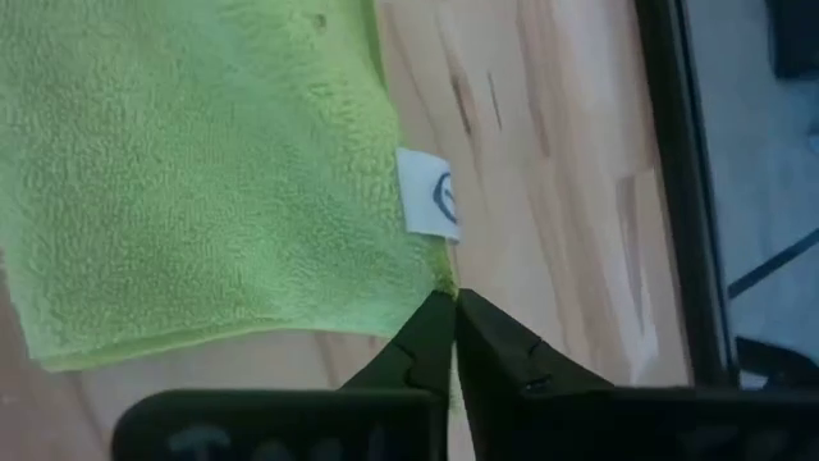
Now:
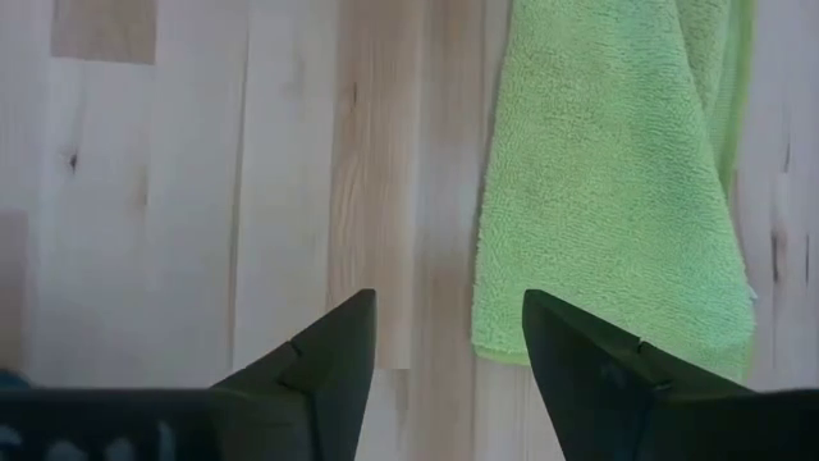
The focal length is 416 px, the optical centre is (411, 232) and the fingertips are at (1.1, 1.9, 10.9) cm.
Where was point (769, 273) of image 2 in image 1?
[460, 127]
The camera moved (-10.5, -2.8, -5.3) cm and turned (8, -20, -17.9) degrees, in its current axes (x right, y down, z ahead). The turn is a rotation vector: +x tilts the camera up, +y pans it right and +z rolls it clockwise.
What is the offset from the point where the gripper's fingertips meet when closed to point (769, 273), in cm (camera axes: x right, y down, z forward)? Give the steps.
Match in image 1: (460, 127)
Lens distortion: small
Without the rotation = (460, 127) rotated by (-8, 20, 17.9) degrees = (640, 224)
Parallax in x = 640 − 769 = -129 px
Pixels from centre = 640 − 411 = 229 px
Depth = (focal length × move right − pixels from centre × move ahead) ÷ parallax = (416 × (-10.5) − 229 × (-5.3)) ÷ (-129) = (-4368 − (-1213.7)) ÷ (-129) = -3154.3 ÷ (-129) = 24.5 cm
Right of the camera ≈ 21.4 cm
Down from the camera ≈ 2.4 cm
From the fingertips = (right, down, depth) − fingertips = (21.4, 2.4, 24.5) − (1.1, 1.9, 10.9) = (20.3, 0.5, 13.6) cm
Between the fingers? no
